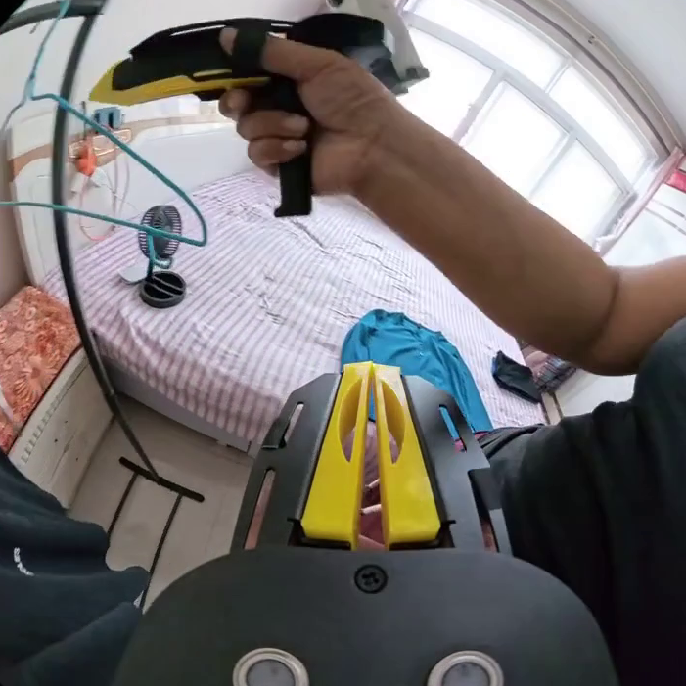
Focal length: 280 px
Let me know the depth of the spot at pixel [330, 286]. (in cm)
About 148.2 cm.
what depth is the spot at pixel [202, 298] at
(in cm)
About 104.7 cm.
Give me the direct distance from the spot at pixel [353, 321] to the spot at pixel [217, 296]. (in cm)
About 64.5 cm.
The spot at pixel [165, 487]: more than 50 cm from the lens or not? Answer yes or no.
Yes.
